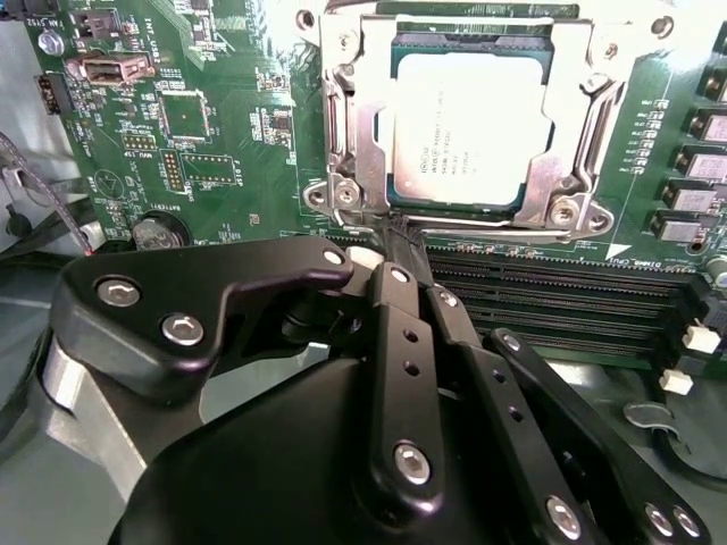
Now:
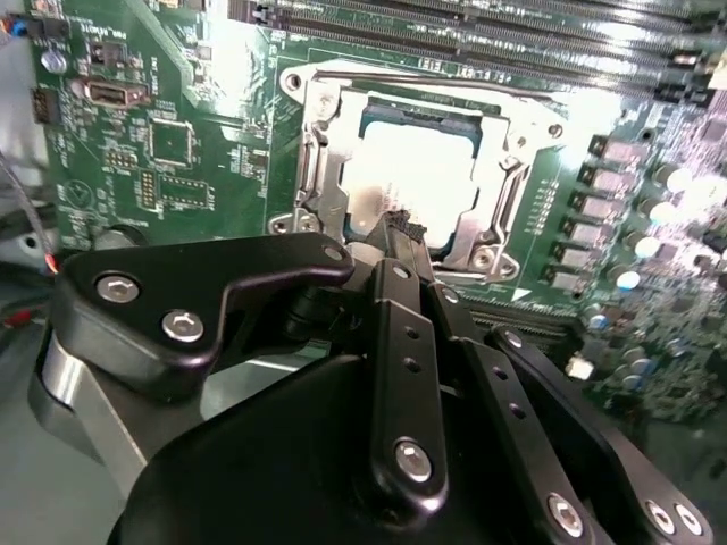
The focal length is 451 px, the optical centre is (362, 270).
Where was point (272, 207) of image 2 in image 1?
[304, 174]
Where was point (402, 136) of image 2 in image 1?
[446, 69]
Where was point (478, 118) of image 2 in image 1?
[548, 28]
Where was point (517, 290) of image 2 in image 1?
[612, 245]
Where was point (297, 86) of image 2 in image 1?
[310, 25]
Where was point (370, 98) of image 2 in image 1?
[401, 24]
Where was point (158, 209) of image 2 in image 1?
[187, 191]
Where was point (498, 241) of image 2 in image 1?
[583, 188]
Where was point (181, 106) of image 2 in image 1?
[186, 71]
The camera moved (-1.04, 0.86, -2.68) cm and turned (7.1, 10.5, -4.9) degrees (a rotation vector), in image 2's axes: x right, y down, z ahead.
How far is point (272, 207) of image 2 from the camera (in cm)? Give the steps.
Match in image 1: (304, 174)
Lens distortion: small
Corrected for the turn = (304, 174) rotated by (-7.1, -10.5, 4.9) degrees = (225, 220)
Disparity in x = 225 - 272 = -47 px
Pixels from centre = 225 - 362 = -137 px
Depth = (focal length * move right - pixels from centre * move ahead) / disparity = (451 * (-1.04) - (-137) * (-2.68)) / (-47) = (-469.04 - 367.16) / (-47) = -836.2 / (-47) = 17.8 cm
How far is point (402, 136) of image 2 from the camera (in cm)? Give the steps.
Match in image 1: (446, 69)
Lens distortion: small
Corrected for the turn = (446, 69) rotated by (-7.1, -10.5, 4.9) degrees = (374, 140)
Disparity in x = 374 - 402 = -28 px
Pixels from centre = 374 - 362 = 12 px
Depth = (focal length * move right - pixels from centre * move ahead) / disparity = (451 * (-1.04) - 12 * (-2.68)) / (-28) = (-469.04 - (-32.16)) / (-28) = -436.88 / (-28) = 15.6 cm
